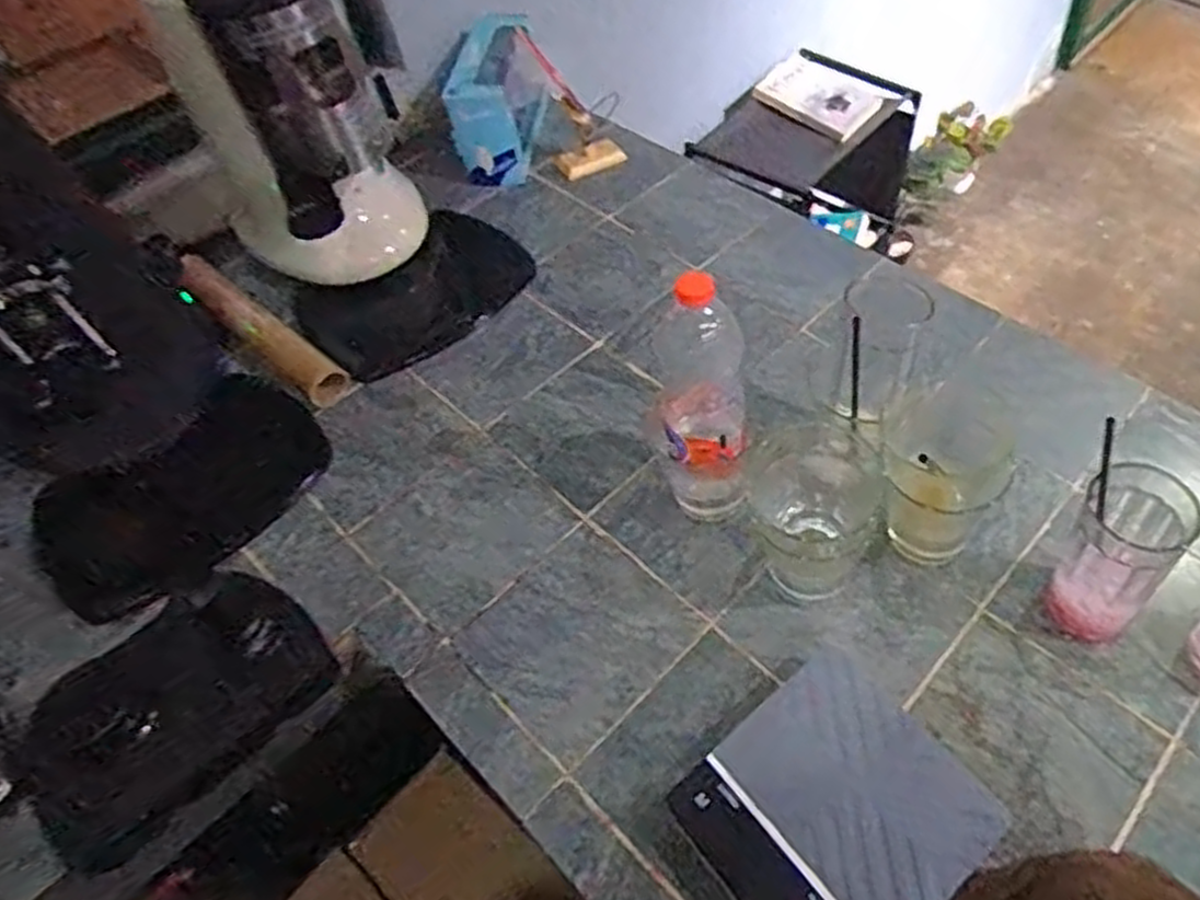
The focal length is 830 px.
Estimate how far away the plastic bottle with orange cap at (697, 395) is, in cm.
63.4
